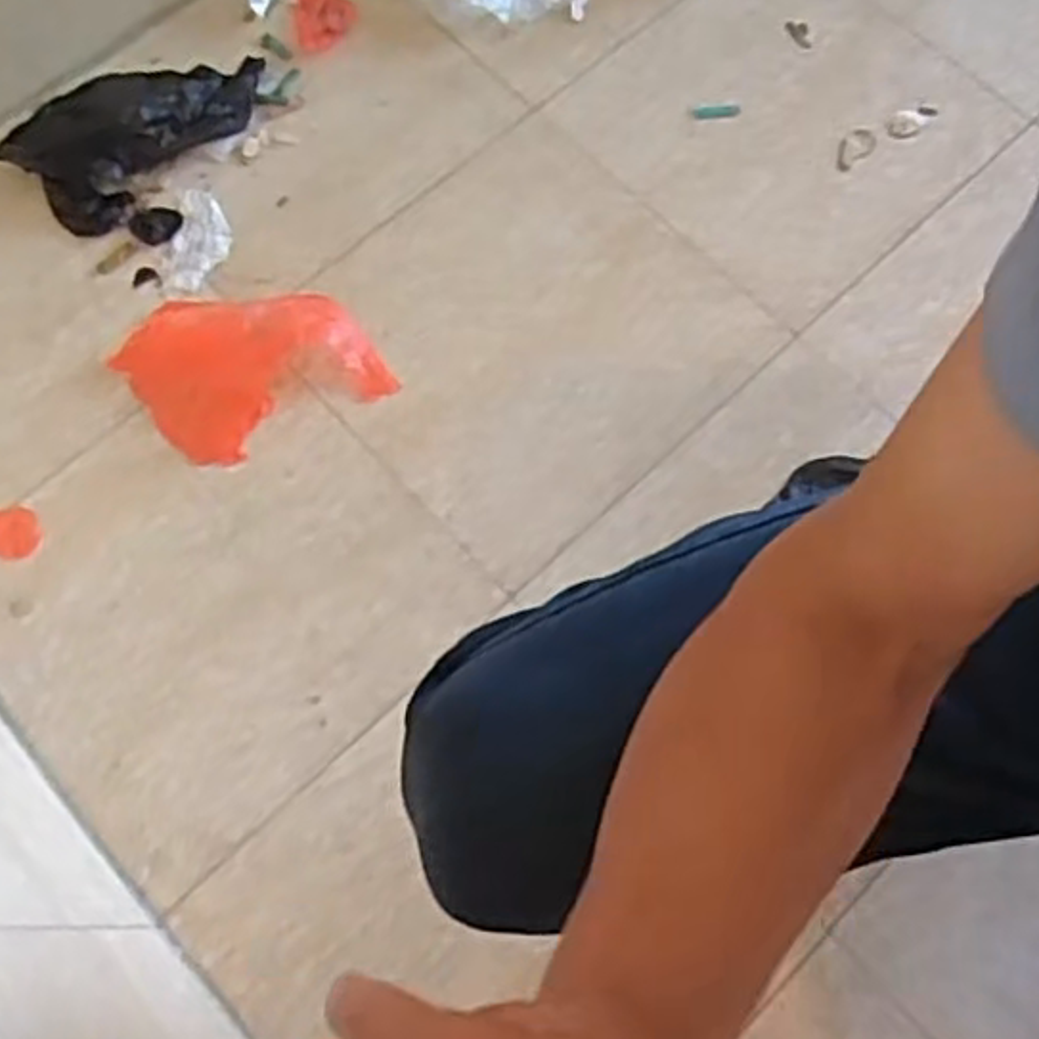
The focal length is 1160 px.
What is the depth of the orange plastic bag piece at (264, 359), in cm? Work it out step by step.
Edge pixels: (142, 410), (351, 316)
Real span ≈ 17.0 cm
Span in pixels = √((351 - 142)² + (410 - 316)²) = 229 px
Depth = focal length · real span / span in pixels = 1160 · 17.0 / 229 = 86.1 cm
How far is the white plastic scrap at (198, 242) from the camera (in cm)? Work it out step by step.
Edge pixels: (211, 192), (185, 295)
Real span ≈ 8.4 cm
Span in pixels = √((211 - 185)² + (295 - 192)²) = 106 px
Depth = focal length · real span / span in pixels = 1160 · 8.4 / 106 = 91.9 cm
